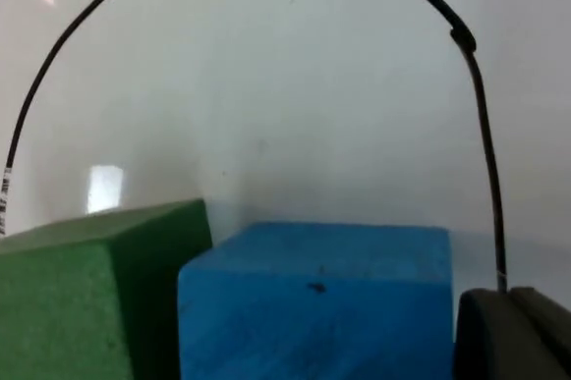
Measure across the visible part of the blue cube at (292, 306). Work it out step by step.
True size: about 5.0 cm
Edges: (178, 306), (451, 306)
Size in pixels = 451 - 178 = 273 px
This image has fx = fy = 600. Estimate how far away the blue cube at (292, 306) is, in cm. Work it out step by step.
Distance = focal length * true size / size in pixels = 600 * 5.0 / 273 = 11.0 cm
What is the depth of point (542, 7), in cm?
14.3
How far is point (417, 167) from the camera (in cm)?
15.3
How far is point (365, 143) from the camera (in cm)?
15.6
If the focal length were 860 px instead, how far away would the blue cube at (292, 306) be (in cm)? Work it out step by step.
Distance = focal length * true size / size in pixels = 860 * 5.0 / 273 = 15.8 cm
